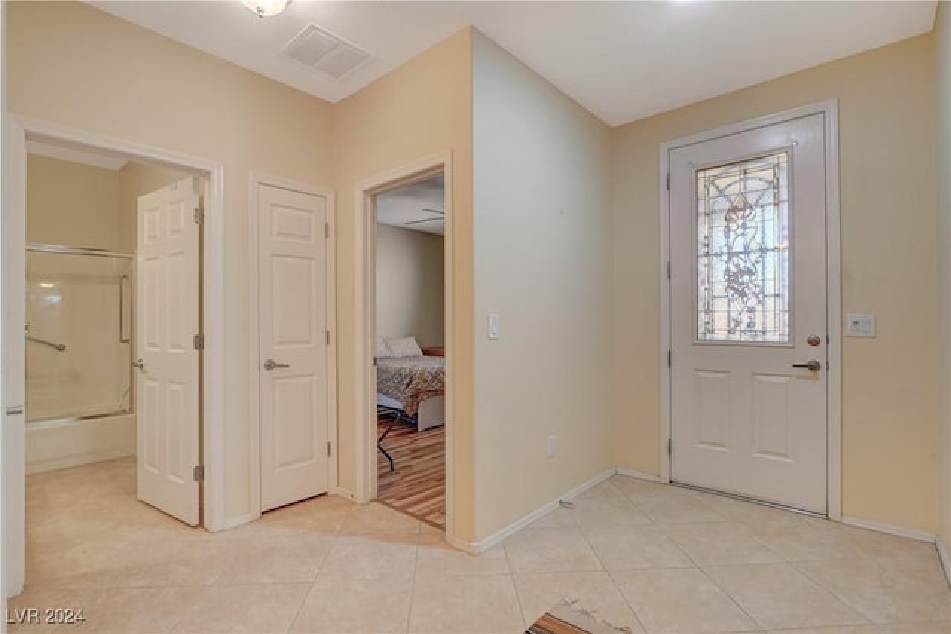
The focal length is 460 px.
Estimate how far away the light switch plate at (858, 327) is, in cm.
259.4
